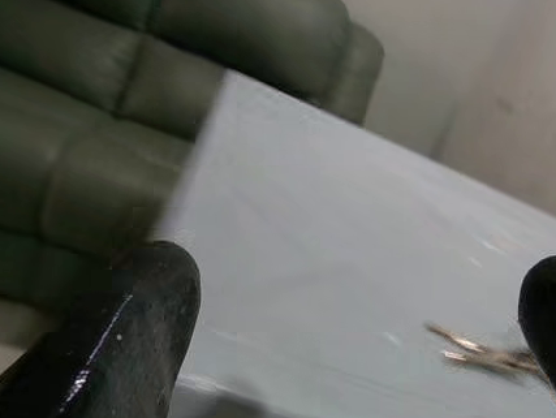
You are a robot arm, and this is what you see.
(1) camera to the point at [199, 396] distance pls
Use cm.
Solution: 19.1 cm, roughly.
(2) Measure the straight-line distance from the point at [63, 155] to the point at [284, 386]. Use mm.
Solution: Looks like 884 mm.
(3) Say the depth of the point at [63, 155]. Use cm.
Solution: Its depth is about 99.5 cm.
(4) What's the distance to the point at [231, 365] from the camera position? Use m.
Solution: Estimated at 0.217 m.
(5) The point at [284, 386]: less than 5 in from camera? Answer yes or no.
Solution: No.
